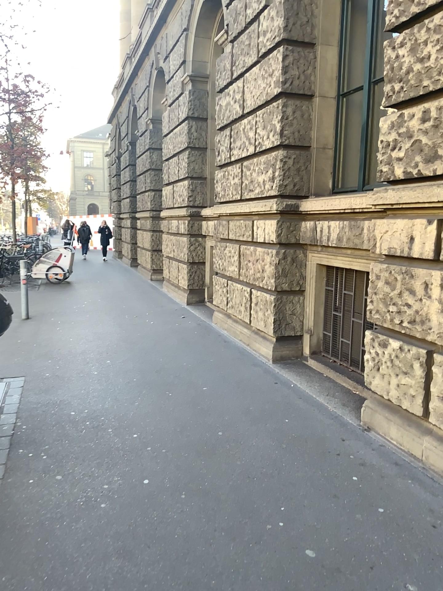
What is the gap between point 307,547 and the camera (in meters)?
2.30

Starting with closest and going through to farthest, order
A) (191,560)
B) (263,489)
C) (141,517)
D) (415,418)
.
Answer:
(191,560) → (141,517) → (263,489) → (415,418)

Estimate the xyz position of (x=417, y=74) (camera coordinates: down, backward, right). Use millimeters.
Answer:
(-1346, -3061, 1234)

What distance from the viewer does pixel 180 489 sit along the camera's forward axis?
2.77m

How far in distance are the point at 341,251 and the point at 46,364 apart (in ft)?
10.3

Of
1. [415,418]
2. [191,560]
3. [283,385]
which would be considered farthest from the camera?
[283,385]

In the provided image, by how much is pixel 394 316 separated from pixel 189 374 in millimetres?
2287

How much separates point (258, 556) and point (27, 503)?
4.19 feet

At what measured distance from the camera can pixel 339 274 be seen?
4840mm

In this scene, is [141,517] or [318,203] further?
[318,203]

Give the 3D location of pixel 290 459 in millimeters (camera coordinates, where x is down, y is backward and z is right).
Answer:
(1102, -3162, 454)

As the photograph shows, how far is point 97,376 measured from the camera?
4742 mm

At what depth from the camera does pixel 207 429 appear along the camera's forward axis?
3.61 m

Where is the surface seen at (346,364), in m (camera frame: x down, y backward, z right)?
(0.75, -4.84, 1.24)

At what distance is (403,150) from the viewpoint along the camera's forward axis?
3193mm

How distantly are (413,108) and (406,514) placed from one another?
2.41 meters

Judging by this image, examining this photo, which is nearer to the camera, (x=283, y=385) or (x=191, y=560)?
(x=191, y=560)

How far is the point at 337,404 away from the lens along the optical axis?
4.18m

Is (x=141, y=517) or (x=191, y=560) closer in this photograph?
(x=191, y=560)

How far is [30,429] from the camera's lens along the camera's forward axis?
11.7 ft

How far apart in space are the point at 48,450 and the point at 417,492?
232 centimetres

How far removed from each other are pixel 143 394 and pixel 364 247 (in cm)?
227

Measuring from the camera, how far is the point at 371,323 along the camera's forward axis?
3.66 metres
